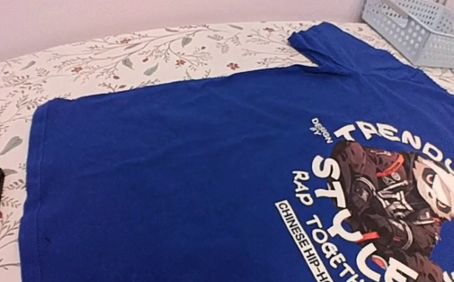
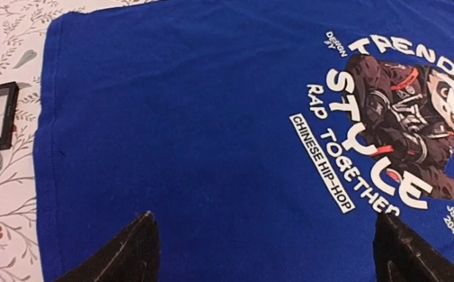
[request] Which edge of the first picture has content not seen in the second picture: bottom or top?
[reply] top
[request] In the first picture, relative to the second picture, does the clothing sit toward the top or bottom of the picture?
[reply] bottom
